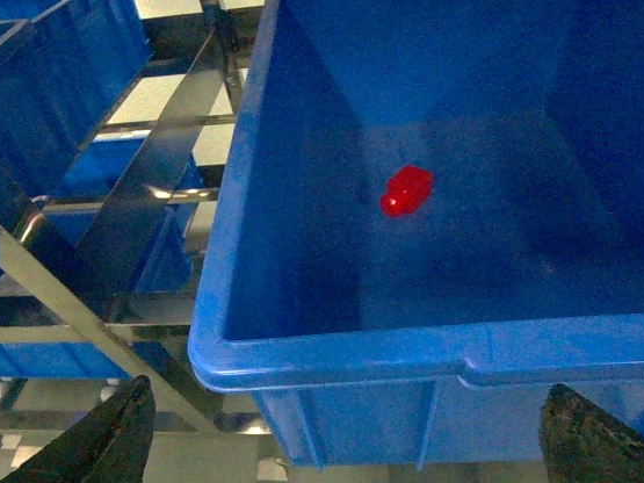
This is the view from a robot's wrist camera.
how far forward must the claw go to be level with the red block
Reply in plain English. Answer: It's 404 mm.
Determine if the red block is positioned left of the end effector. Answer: No
